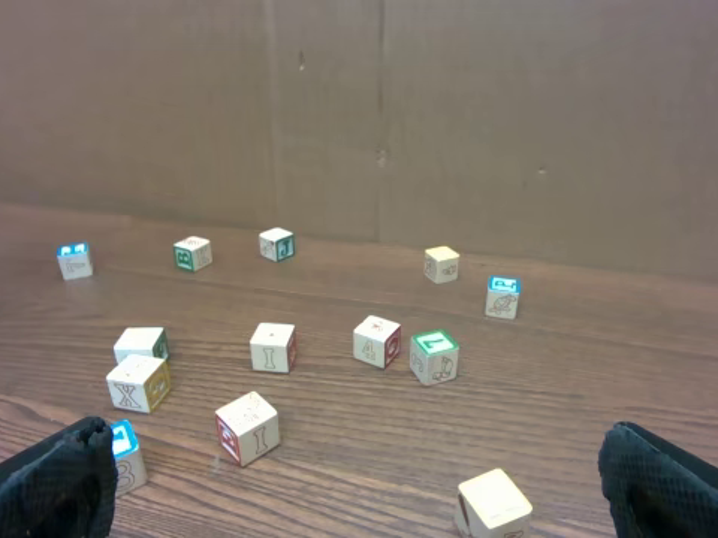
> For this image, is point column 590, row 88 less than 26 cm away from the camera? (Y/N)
N.
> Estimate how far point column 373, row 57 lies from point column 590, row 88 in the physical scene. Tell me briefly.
My estimate is 23.5 cm.
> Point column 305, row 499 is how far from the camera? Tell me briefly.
It's roughly 29.6 cm from the lens.
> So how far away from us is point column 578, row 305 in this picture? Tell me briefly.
I'd estimate 50.1 cm.
